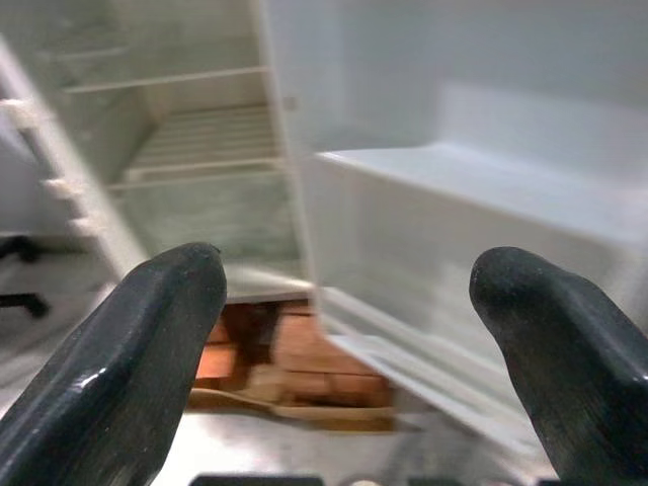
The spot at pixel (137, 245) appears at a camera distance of 808 millimetres.
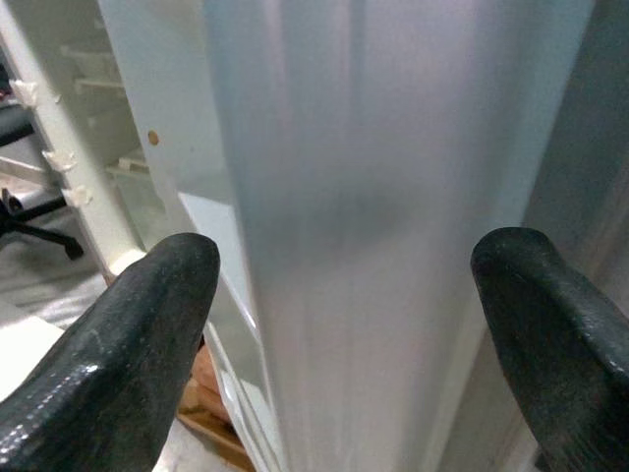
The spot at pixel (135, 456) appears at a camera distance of 63 millimetres.
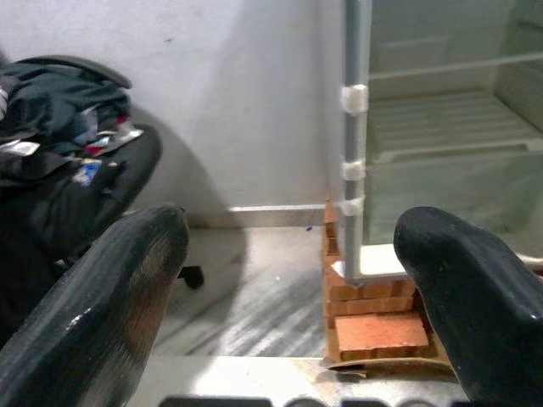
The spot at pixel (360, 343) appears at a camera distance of 807 millimetres.
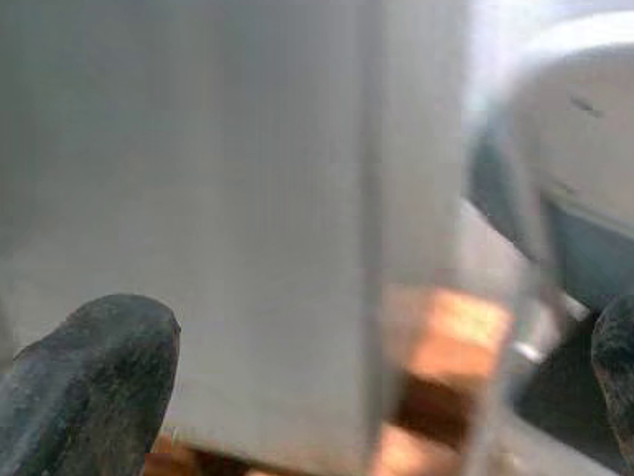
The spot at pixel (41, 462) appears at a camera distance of 61 millimetres.
